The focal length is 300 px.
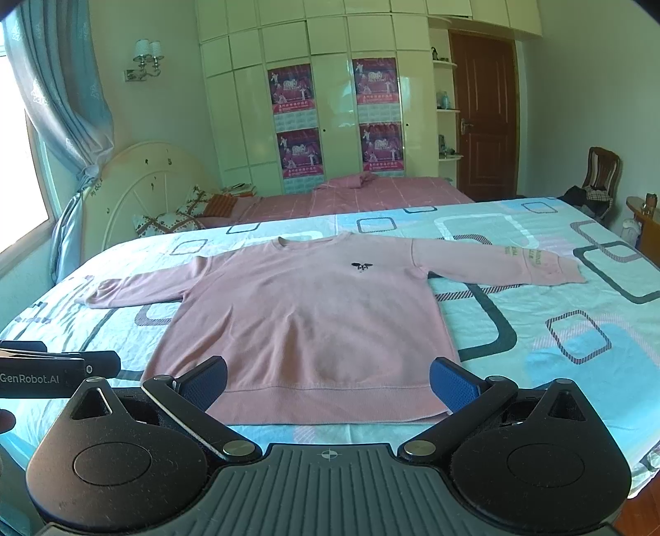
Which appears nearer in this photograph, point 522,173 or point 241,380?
point 241,380

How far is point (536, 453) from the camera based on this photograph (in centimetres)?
4.7

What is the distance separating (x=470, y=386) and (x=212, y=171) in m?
2.931

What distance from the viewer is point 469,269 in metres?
0.592

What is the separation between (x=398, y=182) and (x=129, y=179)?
1780mm

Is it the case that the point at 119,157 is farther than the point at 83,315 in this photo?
Yes

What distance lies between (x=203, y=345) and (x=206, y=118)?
2663mm

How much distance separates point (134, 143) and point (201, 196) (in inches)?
27.53

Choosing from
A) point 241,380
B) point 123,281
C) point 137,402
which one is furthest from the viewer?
point 123,281

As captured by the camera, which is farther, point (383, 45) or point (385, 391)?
point (383, 45)

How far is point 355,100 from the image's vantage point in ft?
7.780

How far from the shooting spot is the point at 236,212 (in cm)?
210.5

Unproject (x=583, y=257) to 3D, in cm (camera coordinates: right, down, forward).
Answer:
(61.5, -6.6, 55.2)

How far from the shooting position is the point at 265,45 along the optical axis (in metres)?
2.073

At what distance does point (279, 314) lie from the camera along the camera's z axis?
1.758 ft

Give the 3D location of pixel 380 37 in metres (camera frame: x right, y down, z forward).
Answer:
(0.457, -2.172, 2.023)

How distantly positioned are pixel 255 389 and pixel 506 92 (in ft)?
12.545

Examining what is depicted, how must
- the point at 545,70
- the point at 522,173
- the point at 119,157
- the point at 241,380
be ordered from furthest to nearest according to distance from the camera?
the point at 522,173 → the point at 545,70 → the point at 119,157 → the point at 241,380

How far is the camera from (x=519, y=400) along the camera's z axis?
0.074 m

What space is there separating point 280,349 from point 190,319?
0.718ft

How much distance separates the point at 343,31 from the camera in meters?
2.005

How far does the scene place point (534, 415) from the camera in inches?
2.37

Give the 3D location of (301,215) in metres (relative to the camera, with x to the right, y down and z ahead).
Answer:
(-0.165, -0.424, 1.848)
